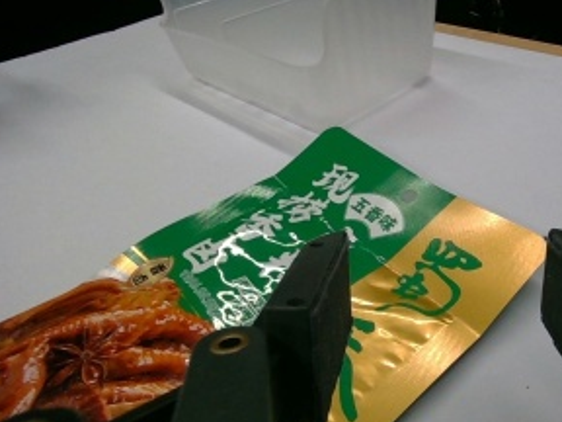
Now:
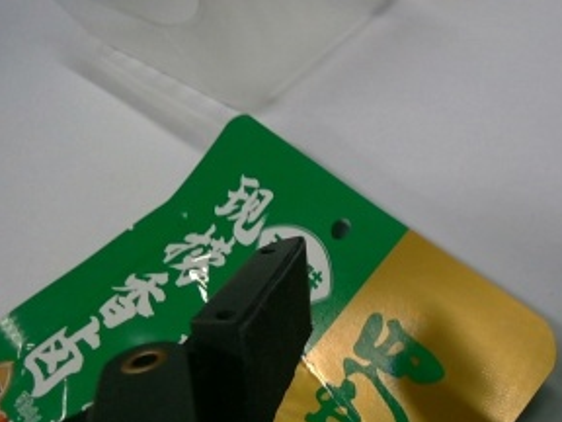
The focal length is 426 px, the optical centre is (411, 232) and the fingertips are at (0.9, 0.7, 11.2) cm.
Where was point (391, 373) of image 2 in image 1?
[448, 267]
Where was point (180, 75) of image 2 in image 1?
[271, 104]
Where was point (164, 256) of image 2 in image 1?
[278, 205]
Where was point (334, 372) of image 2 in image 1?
[409, 269]
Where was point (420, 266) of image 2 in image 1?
[465, 214]
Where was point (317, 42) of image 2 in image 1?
[379, 95]
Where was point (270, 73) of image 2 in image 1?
[348, 109]
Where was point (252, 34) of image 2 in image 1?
[346, 80]
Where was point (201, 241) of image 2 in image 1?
[302, 200]
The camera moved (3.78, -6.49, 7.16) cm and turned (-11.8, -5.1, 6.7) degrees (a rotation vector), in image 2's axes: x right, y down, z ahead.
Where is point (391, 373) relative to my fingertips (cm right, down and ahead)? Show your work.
Match in image 1: (448, 267)
Lens distortion: small
With the camera's turn undone = (448, 267) rotated by (11.8, 5.1, -6.7) degrees = (486, 172)
Shift in y = 172 - 373 = -201 px
Pixels from centre = 172 - 232 = -60 px
Depth = (focal length * move down - pixels from centre * move ahead) / shift = (426 * (-6.49) - (-60) * 7.16) / (-201) = (-2764.74 - (-429.6)) / (-201) = -2335.14 / (-201) = 11.6 cm
Right of the camera = (x - centre x) * depth / focal length = (391 - 411) * 11.6 / 426 = -0.5 cm
Down from the camera = (y - centre y) * depth / focal length = (373 - 232) * 11.6 / 426 = 3.8 cm
Offset = (right, down, depth) - fingertips = (-0.5, 3.8, 11.6) - (0.9, 0.7, 11.2) = (-1.4, 3.1, 0.4) cm
Is that point where the fingertips would close? no
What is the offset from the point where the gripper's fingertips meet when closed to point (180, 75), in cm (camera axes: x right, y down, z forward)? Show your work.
Match in image 1: (271, 104)
Lens distortion: small
With the camera's turn undone = (271, 104) rotated by (11.8, 5.1, -6.7) degrees = (282, 23)
Shift in x = 282 - 180 = 102 px
Pixels from centre = 282 - 411 = -129 px
Depth = (focal length * move right - pixels from centre * move ahead) / shift = (426 * 3.78 - (-129) * 7.16) / 102 = (1610.28 - (-923.64)) / 102 = 2533.92 / 102 = 24.8 cm
Right of the camera: about -13.6 cm
Down from the camera: about -9.2 cm
Offset = (right, down, depth) - fingertips = (-13.6, -9.2, 24.8) - (0.9, 0.7, 11.2) = (-14.5, -9.9, 13.6) cm
Is that point where the fingertips would close? no
